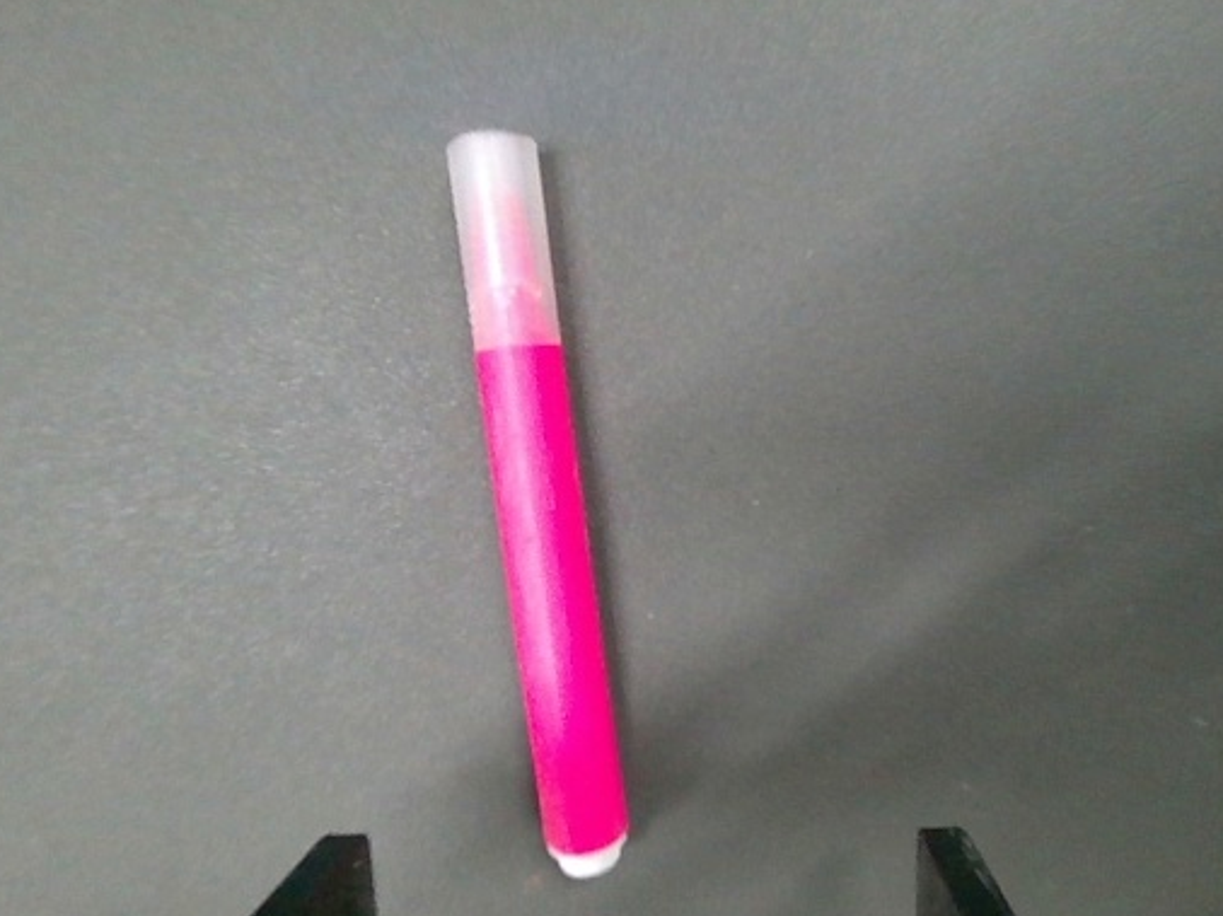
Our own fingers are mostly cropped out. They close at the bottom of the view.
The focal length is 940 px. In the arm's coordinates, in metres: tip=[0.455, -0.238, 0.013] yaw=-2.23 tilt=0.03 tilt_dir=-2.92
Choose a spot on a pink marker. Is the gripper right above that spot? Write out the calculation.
Pink marker: pixel (494, 167)
Going straight down, the gripper lands at: (654, 841)
Offset right in the image ≈ -0.024 m
Offset up in the image ≈ 0.128 m
Image right, in the arm's axes = (cos(yaw), sin(yaw)) = (cos(-2.23), sin(-2.23)) = (-0.612, -0.790)
Image up, in the arm's axes = (-sin(yaw), cos(yaw)) = (0.790, -0.612)
Move = offset right × image right + offset up × image up = -0.024 × (-0.612, -0.790) + 0.128 × (0.790, -0.612) = (0.116, -0.059) m
New position = tip + move = (0.455, -0.238) + (0.116, -0.059) = (0.571, -0.297) m
Distance to move = √(0.116² + (-0.059)²) = 0.130 m
Lined up (within 0.02 m)? 0.130 ≥ 0.02, so no
